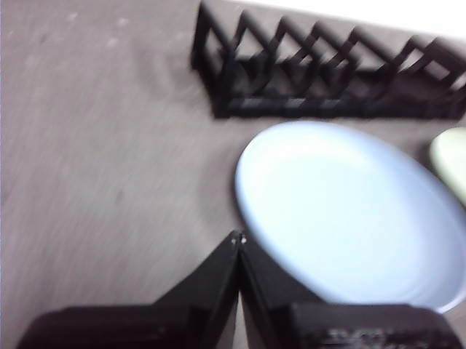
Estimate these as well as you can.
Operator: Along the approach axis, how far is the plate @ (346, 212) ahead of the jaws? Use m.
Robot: Looks like 0.147 m.
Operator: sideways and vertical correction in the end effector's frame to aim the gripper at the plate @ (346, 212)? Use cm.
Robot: The gripper should go 9.6 cm to the right and 6.2 cm down.
